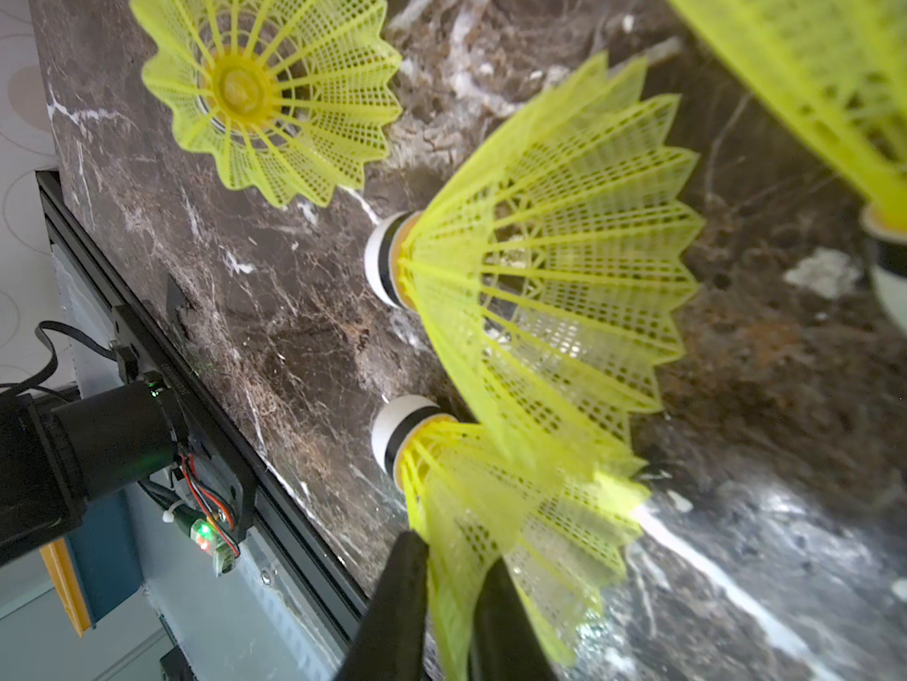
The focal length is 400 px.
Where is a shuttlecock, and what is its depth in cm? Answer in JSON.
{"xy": [273, 66], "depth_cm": 13.7}
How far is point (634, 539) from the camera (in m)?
0.110
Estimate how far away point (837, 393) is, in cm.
7.7
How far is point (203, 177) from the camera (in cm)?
20.7
